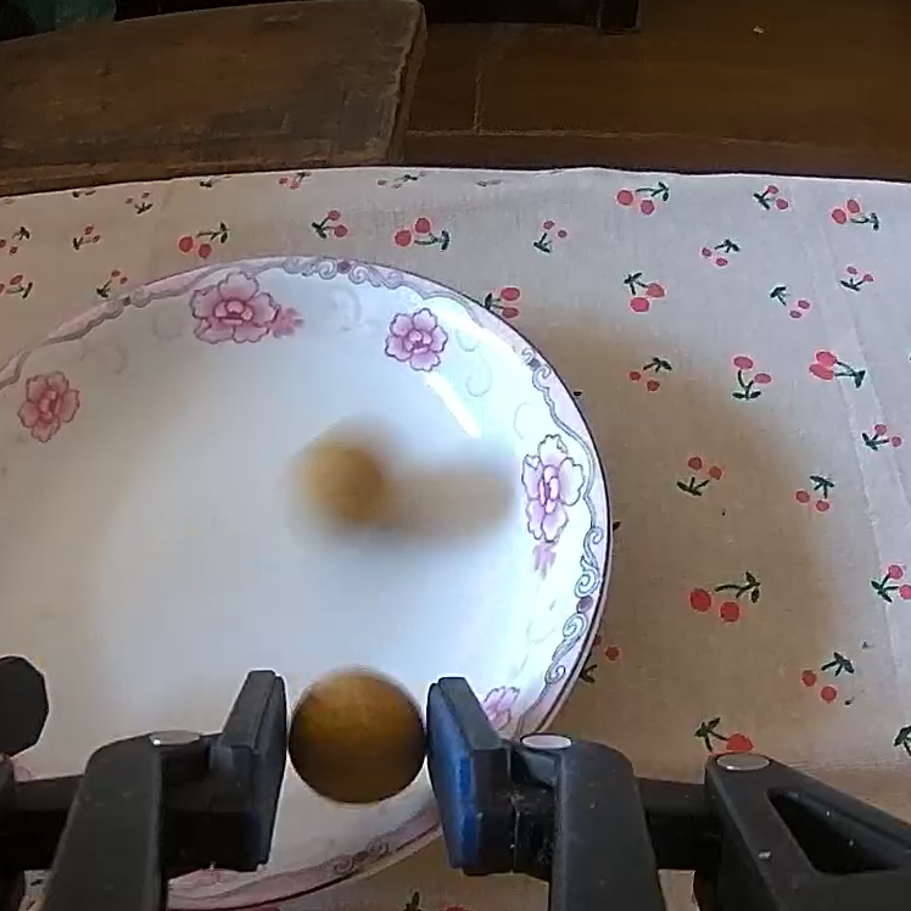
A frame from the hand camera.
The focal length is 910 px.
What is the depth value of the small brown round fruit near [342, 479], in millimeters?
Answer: I'd say 247 millimeters.
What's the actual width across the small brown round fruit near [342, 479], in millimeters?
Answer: Probably around 26 millimeters.
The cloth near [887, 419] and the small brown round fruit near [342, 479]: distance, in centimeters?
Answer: Looks like 16.5 centimeters.
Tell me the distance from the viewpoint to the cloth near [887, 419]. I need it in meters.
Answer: Estimated at 0.238 meters.
